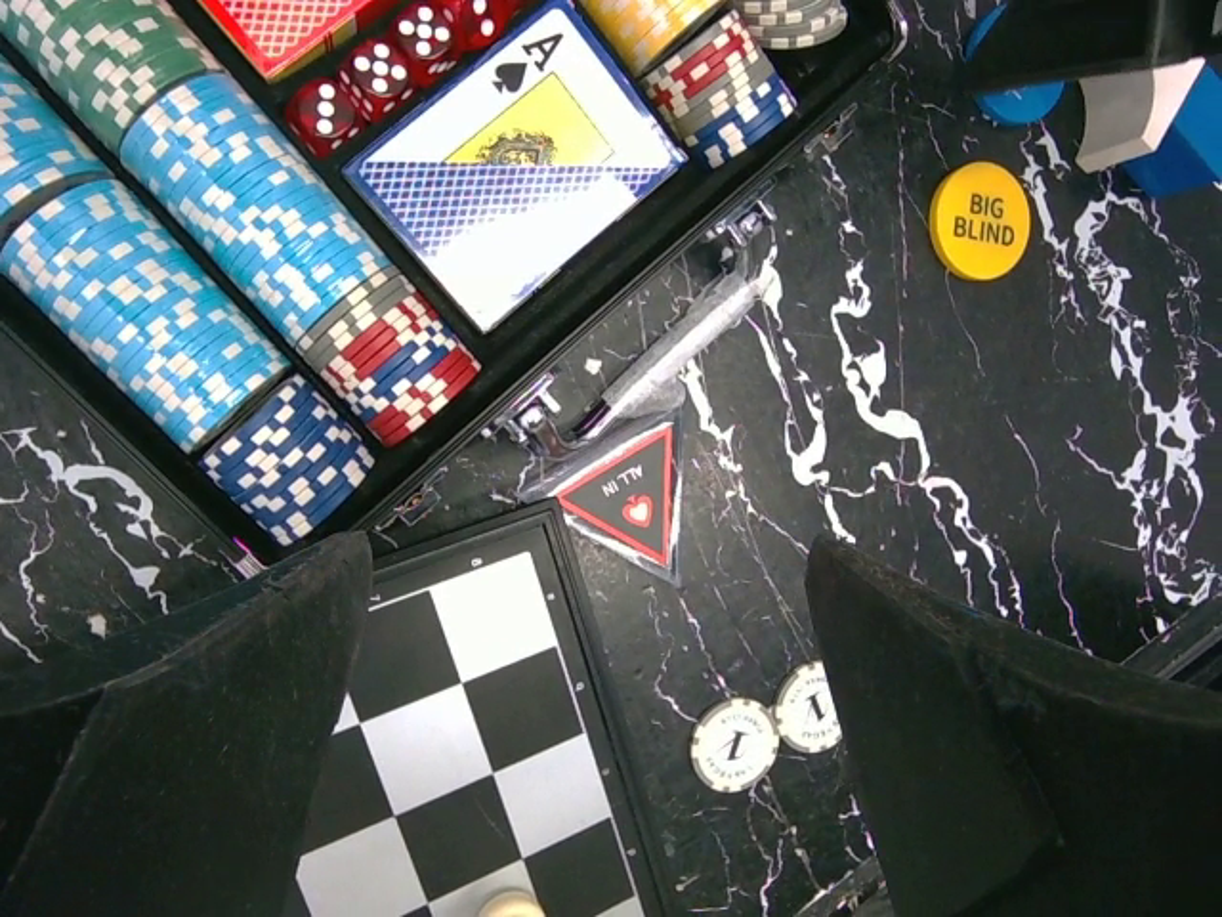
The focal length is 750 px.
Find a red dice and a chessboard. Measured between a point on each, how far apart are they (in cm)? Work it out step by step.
Red dice: pixel (325, 115), depth: about 22.5 cm
Chessboard: pixel (478, 782), depth: about 26.1 cm
Difference across the image: about 22.1 cm
Depth difference = 26.1 - 22.5 = 3.6 cm
Total distance = sqrt(difference across the image^2 + depth difference^2) = sqrt(22.1^2 + 3.6^2) = 22.4 cm
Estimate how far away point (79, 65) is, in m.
0.191
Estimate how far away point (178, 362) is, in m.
0.200
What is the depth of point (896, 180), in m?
0.315
